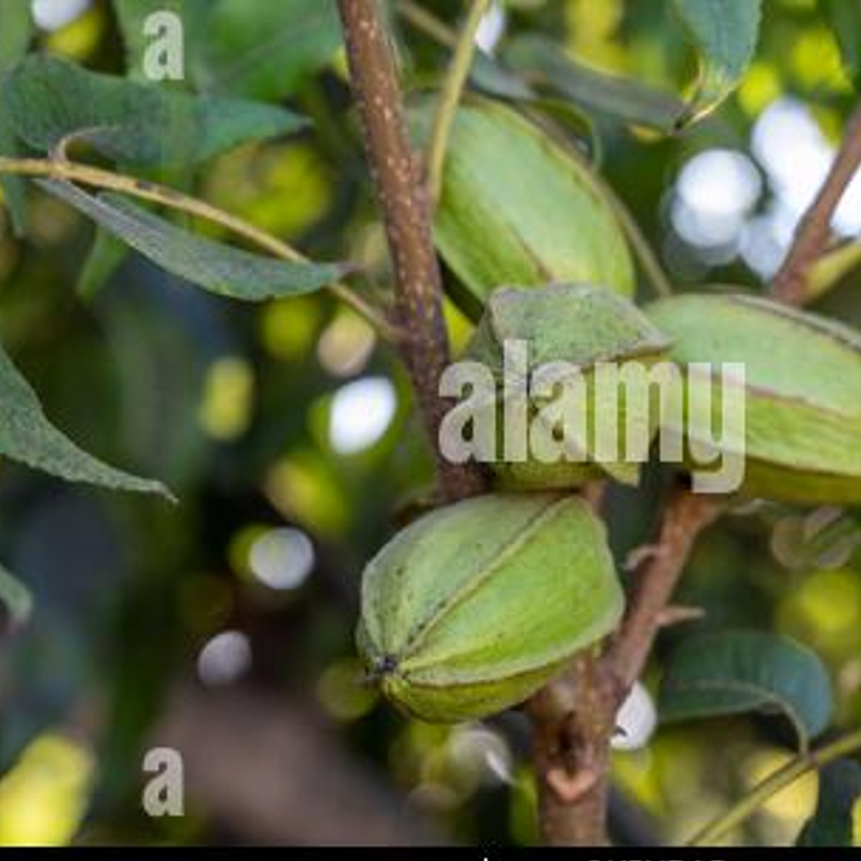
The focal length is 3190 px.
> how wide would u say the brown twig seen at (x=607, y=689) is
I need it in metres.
0.009 meters
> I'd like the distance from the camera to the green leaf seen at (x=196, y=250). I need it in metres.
0.446 meters
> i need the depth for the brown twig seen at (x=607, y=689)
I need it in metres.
0.475 meters
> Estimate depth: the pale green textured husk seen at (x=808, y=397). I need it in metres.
0.479 meters
